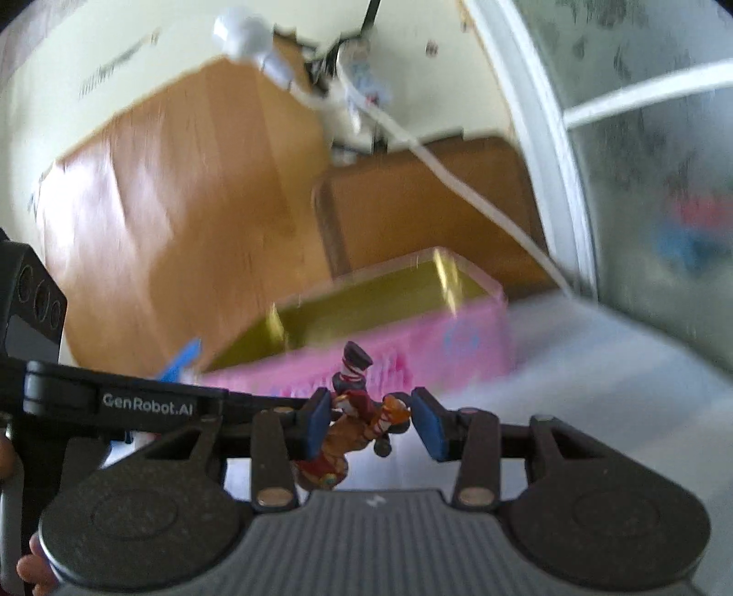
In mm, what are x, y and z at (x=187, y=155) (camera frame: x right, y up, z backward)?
(-330, 285, -487)

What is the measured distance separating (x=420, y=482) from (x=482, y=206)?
476 mm

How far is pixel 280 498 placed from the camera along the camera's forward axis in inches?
2.16

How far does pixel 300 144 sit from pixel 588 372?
20.28 inches

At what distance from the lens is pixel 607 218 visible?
1.419 feet

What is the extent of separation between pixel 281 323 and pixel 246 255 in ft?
0.446

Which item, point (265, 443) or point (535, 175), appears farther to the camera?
point (535, 175)

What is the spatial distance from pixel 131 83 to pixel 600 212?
0.929 m

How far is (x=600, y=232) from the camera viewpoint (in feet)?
1.514

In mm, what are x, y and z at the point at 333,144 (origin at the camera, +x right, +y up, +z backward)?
(-70, 291, -518)

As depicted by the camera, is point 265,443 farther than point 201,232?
No

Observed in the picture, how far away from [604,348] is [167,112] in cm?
74.8

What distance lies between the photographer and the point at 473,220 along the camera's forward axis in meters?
0.547

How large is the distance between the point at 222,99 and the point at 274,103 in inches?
3.99

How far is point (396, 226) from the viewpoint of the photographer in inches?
21.36

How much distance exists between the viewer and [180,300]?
0.568 meters

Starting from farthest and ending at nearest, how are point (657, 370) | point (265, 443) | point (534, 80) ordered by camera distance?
1. point (534, 80)
2. point (657, 370)
3. point (265, 443)

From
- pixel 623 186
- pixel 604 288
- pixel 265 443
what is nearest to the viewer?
pixel 265 443

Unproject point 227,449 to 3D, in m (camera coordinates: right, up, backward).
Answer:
(-0.040, -0.036, -0.082)

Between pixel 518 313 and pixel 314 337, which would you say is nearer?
pixel 518 313

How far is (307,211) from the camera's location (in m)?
0.541

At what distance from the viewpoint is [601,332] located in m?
0.284

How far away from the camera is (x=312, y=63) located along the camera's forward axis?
0.476 metres
